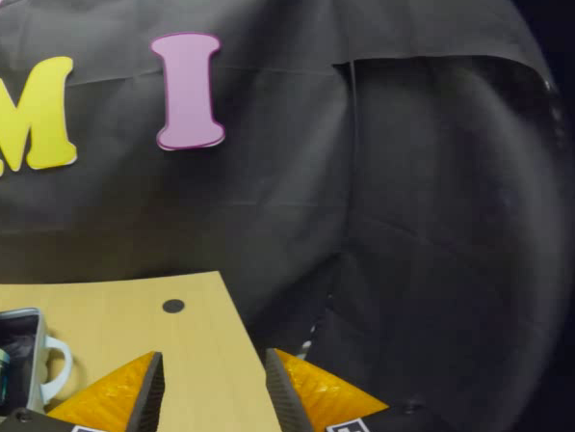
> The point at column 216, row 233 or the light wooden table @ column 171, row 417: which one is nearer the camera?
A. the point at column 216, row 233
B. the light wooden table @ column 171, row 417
B. the light wooden table @ column 171, row 417
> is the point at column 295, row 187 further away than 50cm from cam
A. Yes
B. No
A. Yes
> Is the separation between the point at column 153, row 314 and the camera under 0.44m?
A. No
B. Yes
A. No
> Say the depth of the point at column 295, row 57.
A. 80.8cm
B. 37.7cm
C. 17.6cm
A. 80.8cm
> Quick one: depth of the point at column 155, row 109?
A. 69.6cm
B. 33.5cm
A. 69.6cm
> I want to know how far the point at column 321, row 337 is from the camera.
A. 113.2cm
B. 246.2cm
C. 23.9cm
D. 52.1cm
A. 113.2cm
